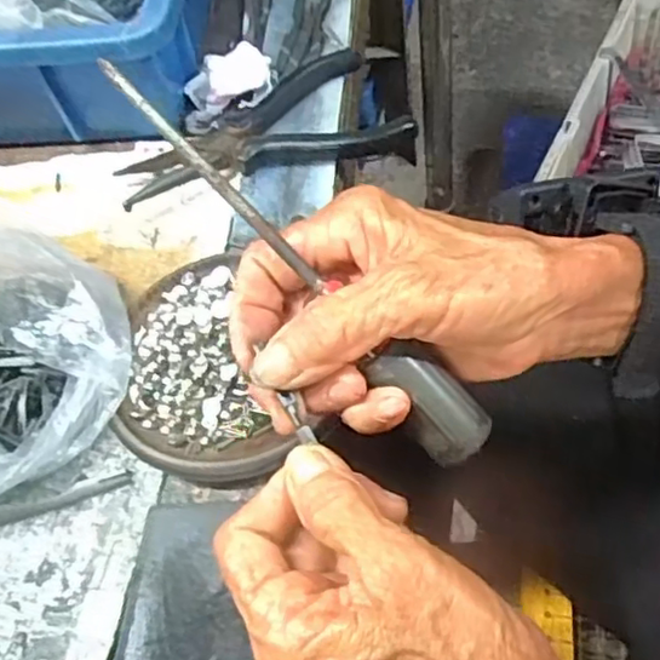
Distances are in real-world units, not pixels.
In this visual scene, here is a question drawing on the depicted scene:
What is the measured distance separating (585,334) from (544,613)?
0.810ft

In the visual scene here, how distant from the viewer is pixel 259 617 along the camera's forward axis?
212 millimetres

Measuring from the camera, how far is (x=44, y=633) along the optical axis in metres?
0.28

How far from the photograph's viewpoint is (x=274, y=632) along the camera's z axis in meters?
0.21

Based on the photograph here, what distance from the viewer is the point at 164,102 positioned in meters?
0.44

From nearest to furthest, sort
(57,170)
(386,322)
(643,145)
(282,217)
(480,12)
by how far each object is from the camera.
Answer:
(386,322) → (282,217) → (57,170) → (643,145) → (480,12)

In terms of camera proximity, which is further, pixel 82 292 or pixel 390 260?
pixel 82 292

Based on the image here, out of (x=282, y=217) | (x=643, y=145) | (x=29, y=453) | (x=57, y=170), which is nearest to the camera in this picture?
(x=29, y=453)

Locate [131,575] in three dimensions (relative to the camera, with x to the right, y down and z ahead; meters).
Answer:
(-0.074, 0.093, 0.287)

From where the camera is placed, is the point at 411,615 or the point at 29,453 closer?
the point at 411,615

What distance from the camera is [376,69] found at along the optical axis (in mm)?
1163

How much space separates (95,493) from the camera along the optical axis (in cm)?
31.4

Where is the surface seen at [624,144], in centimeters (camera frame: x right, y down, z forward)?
(42.5, -26.8, 105.3)

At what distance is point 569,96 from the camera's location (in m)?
1.38

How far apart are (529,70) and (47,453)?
1.33 m

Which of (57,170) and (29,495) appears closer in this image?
(29,495)

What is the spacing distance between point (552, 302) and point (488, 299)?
2.4 cm

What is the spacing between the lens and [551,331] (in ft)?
0.81

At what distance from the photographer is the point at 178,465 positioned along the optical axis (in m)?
0.30

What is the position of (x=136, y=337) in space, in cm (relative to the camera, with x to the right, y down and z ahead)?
(-8.5, 0.3, 34.0)

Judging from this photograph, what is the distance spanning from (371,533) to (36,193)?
0.31 metres

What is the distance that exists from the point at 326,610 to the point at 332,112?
295 millimetres

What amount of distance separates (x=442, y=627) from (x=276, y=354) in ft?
0.32
